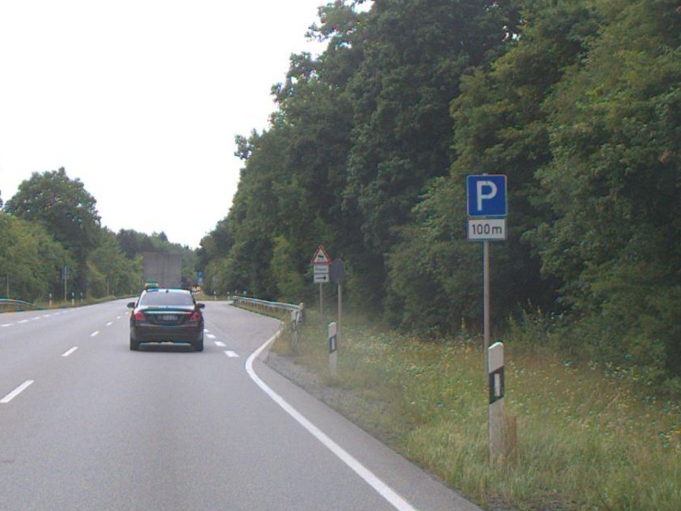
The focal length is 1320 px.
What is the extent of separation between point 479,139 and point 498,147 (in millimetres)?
1085

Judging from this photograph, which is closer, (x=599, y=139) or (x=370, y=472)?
(x=370, y=472)

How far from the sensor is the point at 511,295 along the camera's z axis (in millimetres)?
36668

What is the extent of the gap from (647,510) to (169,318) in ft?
72.5

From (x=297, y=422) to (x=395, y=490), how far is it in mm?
5021

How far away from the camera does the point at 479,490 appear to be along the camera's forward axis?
1015 cm

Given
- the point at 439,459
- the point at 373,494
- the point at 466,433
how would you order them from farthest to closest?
the point at 466,433 → the point at 439,459 → the point at 373,494

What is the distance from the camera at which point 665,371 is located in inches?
762

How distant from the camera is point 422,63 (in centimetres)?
4585

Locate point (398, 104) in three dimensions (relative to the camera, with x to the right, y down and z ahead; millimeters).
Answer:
(2013, -5100, 47272)

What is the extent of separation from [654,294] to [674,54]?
3.97 m

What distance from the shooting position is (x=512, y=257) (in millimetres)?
35051

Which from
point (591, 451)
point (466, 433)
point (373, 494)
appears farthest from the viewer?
point (466, 433)

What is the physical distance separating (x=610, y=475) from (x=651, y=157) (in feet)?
36.0

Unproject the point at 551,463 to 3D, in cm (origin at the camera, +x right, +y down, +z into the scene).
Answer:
(175, 165, 1123)

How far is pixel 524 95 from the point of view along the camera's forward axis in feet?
114

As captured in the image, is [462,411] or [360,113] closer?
[462,411]

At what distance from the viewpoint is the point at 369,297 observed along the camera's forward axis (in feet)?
188

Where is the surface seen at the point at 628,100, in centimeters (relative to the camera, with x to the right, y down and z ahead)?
(443, -229, 2121)

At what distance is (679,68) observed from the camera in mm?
20891

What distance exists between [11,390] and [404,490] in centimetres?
1002

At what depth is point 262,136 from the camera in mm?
78033

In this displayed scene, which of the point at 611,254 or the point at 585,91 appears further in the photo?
the point at 611,254
